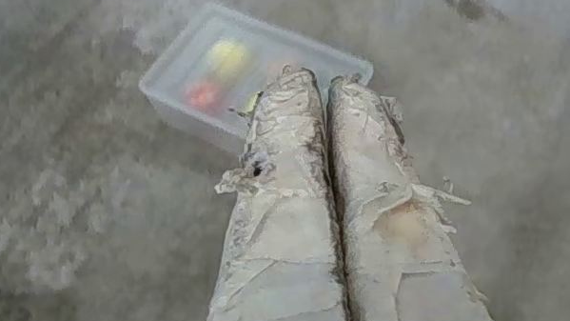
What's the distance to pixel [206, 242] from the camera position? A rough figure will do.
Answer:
about 76 centimetres
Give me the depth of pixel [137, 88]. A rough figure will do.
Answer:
about 88 centimetres
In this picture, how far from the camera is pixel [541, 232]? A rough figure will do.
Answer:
about 76 centimetres
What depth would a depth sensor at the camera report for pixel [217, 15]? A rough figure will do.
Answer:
about 86 centimetres
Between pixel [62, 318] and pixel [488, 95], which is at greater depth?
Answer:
pixel [488, 95]
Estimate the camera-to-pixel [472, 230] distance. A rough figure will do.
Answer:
about 76 centimetres
